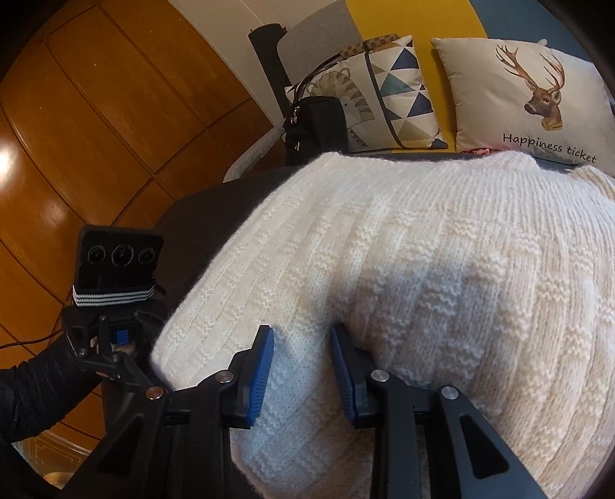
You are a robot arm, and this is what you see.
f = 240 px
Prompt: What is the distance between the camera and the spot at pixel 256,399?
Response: 74 millimetres

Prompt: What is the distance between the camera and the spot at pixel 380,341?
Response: 90 millimetres

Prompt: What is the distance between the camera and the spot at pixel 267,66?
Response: 735 millimetres

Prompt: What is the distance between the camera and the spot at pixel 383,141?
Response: 570 millimetres

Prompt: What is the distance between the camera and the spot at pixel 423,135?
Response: 484 millimetres

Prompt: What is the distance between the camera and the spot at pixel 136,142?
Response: 768 millimetres

